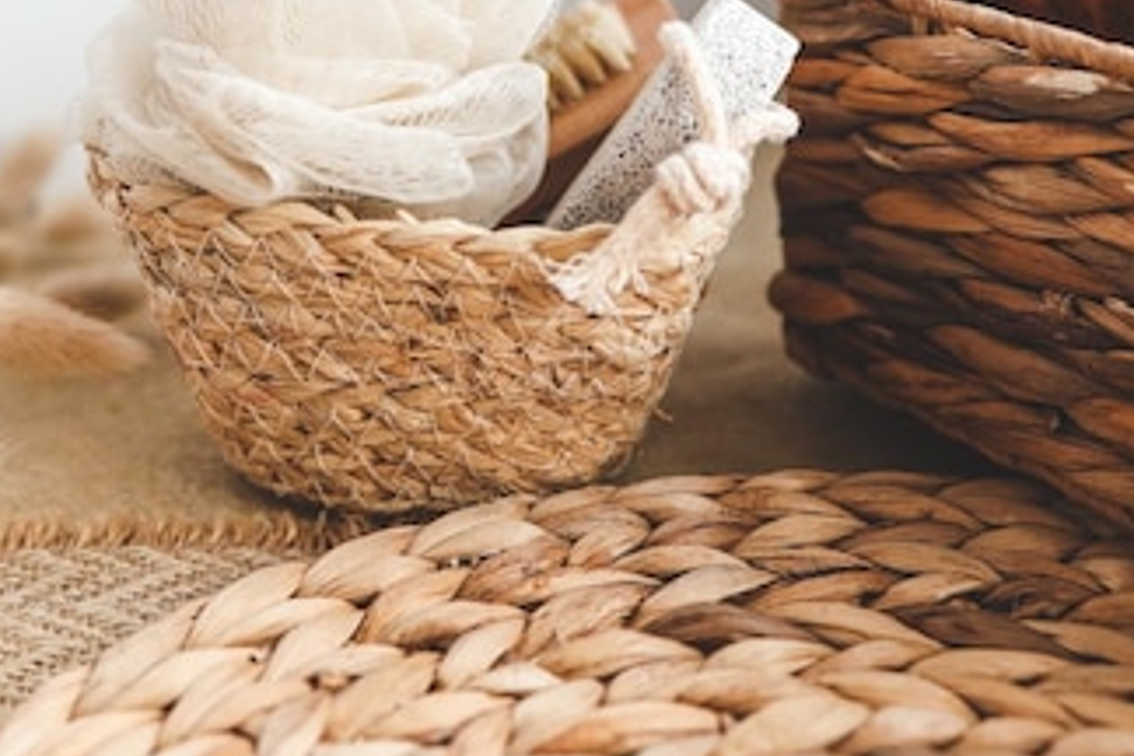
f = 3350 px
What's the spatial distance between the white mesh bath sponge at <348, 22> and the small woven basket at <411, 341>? about 7.0cm
